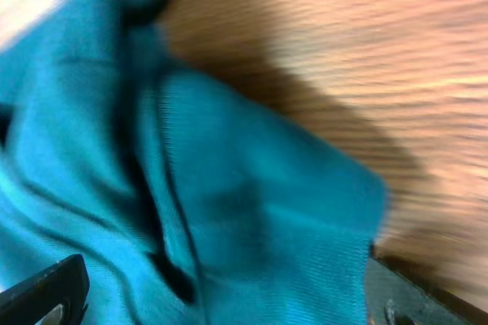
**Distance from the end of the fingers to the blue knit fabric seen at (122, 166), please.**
50 mm

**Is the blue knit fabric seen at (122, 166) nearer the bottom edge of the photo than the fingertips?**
no

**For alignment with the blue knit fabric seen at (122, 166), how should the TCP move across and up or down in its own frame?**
37 mm to the left and 29 mm up

